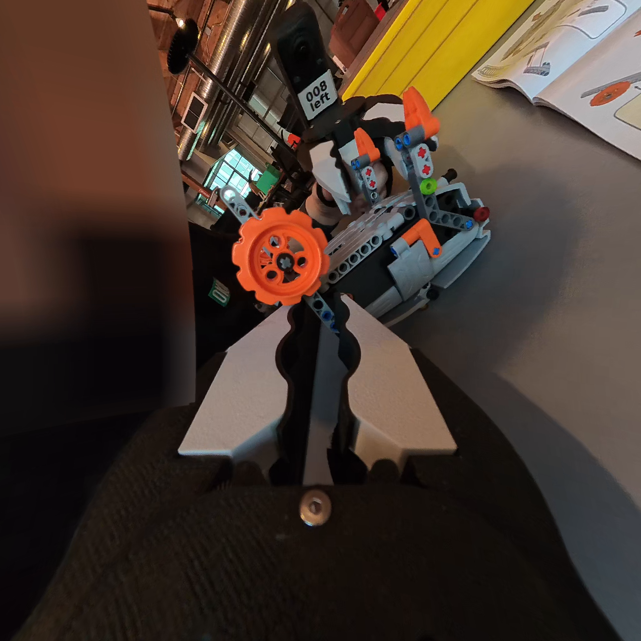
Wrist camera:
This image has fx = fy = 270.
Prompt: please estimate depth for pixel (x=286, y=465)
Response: 199 mm

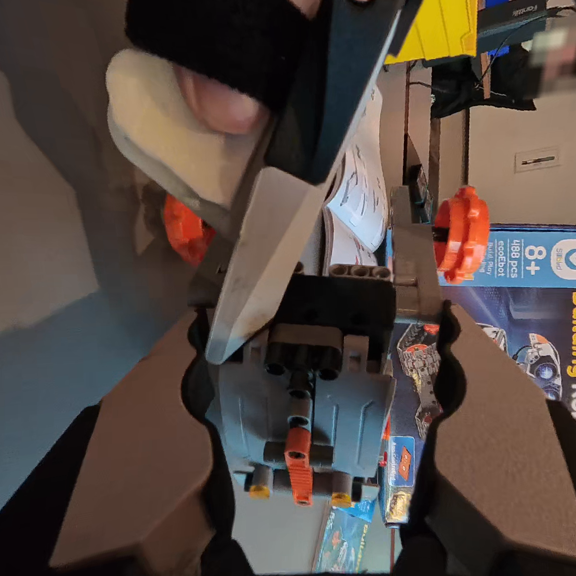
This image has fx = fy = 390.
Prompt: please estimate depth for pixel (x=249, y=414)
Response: 132 mm

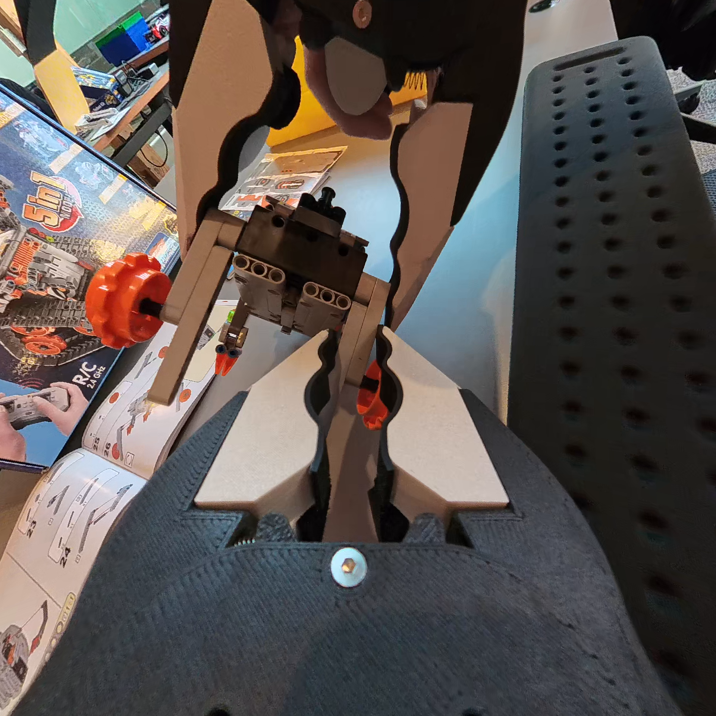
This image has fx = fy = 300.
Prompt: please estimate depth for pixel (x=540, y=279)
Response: 186 mm

